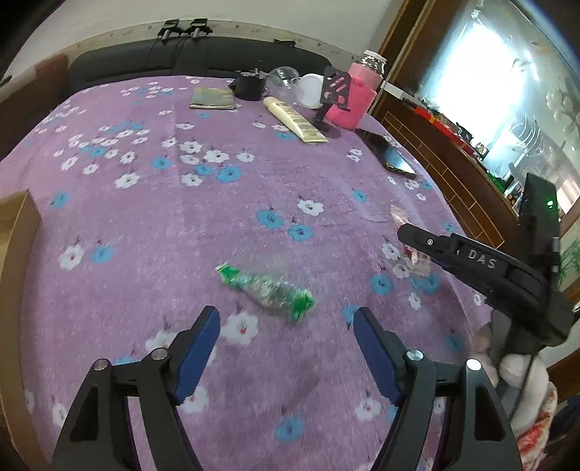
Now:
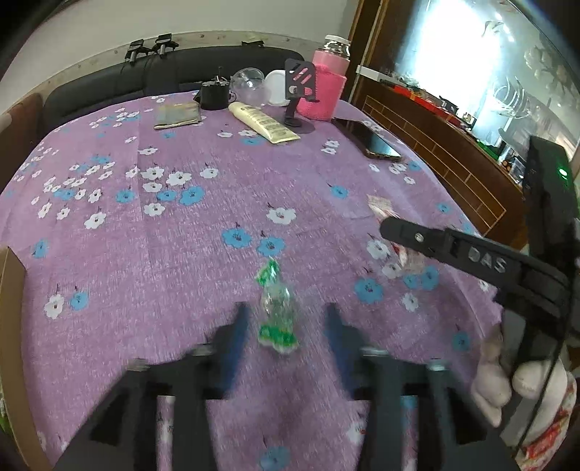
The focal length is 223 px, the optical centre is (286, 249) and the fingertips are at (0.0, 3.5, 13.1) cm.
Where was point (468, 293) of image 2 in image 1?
[463, 303]
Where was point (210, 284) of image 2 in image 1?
[244, 256]
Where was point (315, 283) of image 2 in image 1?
[338, 270]
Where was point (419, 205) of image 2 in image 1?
[428, 220]
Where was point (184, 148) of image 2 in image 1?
[221, 130]
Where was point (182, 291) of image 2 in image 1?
[216, 259]
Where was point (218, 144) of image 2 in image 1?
[253, 133]
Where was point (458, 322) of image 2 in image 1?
[452, 326]
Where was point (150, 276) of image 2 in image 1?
[185, 241]
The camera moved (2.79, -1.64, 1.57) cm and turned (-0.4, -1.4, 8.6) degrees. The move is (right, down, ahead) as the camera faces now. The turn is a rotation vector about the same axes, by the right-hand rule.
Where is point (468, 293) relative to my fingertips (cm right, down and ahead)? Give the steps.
Match in image 1: (463, 303)
Lens distortion: too large to triangulate
Depth by eye ≈ 18.3 cm
Right of the camera ≈ 20.4 cm
Down from the camera ≈ 4.9 cm
Offset = (right, down, depth) - fingertips = (20.4, 4.9, 18.3) - (0.0, 3.5, 13.1) = (20.4, 1.4, 5.2) cm
Between the fingers? no
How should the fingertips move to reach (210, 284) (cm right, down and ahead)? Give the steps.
Match in image 1: (244, 256)
Lens distortion: too large to triangulate
Depth by eye ≈ 15.2 cm
Right of the camera ≈ -5.5 cm
Down from the camera ≈ 2.5 cm
Offset = (right, down, depth) - fingertips = (-5.5, 2.5, 15.2) - (0.0, 3.5, 13.1) = (-5.5, -1.0, 2.1) cm
Between the fingers? no
